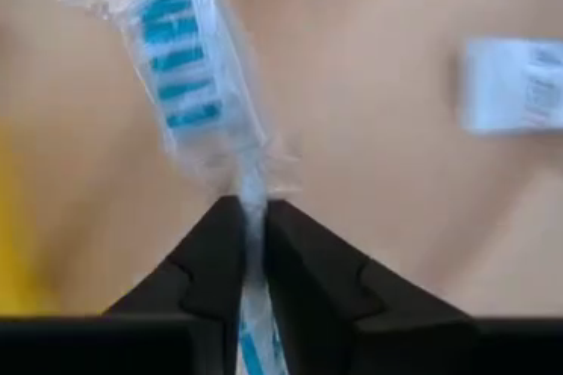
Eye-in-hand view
end effector to the small toothpaste tube at column 544, row 83 axial ... 2.9 inches
side shift to align with the small toothpaste tube at column 544, row 83 ... Right by 4.3 inches
